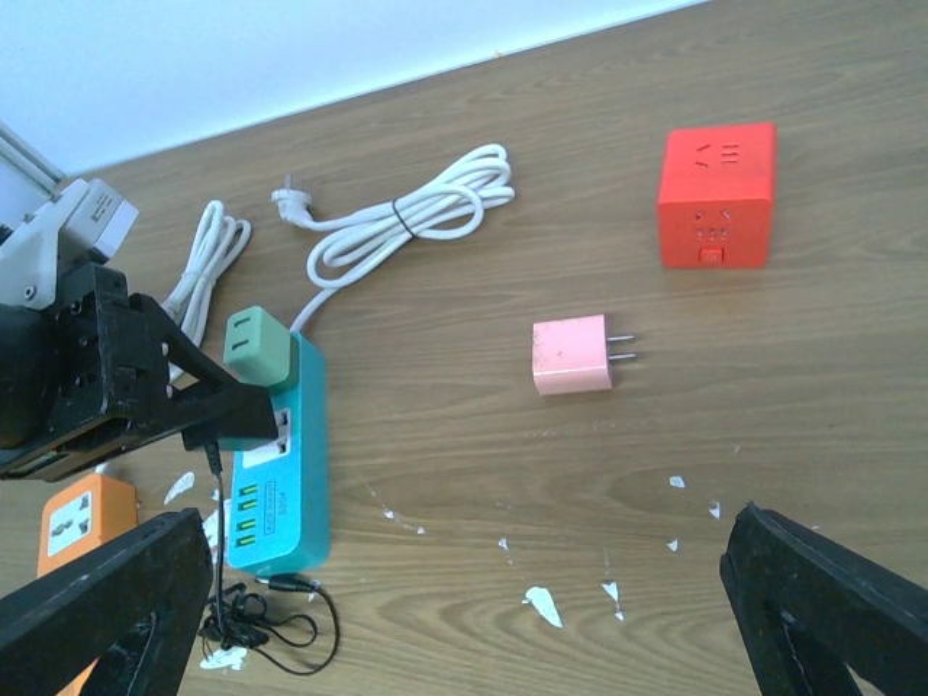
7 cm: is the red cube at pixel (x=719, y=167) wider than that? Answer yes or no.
No

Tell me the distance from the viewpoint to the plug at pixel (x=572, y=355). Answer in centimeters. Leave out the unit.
31.8

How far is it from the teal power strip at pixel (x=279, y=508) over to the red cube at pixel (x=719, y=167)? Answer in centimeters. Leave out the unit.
31.4

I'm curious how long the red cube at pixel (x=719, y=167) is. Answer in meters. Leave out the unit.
0.081

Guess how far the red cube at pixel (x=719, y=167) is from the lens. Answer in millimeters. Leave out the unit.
312

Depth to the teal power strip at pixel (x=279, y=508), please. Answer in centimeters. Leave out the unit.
32.5

